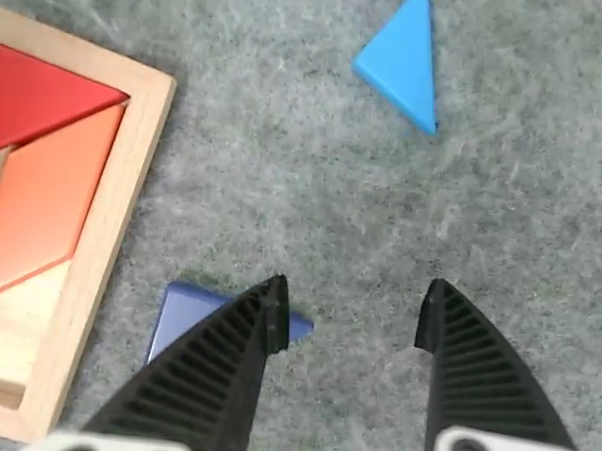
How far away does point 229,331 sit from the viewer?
0.346ft

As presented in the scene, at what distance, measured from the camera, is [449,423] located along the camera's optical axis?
3.15 inches

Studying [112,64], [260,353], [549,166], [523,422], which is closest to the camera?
[523,422]

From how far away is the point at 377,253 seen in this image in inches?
6.39

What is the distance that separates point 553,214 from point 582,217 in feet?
0.036

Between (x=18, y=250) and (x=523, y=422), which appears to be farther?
(x=18, y=250)

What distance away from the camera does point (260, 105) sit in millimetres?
154

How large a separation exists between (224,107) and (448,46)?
0.076 metres

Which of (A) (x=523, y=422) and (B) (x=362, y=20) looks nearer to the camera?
(A) (x=523, y=422)

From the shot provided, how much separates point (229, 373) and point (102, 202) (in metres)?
0.077

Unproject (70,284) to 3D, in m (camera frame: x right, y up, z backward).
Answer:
(-0.069, -0.018, -0.149)

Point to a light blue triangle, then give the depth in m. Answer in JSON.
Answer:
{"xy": [405, 63], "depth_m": 0.147}

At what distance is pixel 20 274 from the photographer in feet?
0.478

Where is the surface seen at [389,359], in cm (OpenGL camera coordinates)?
(3.1, -4.7, -16.7)

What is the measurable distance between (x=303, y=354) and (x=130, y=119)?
0.093 meters

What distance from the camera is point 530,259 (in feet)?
0.547

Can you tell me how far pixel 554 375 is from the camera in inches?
6.80

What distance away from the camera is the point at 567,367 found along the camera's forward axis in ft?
0.567
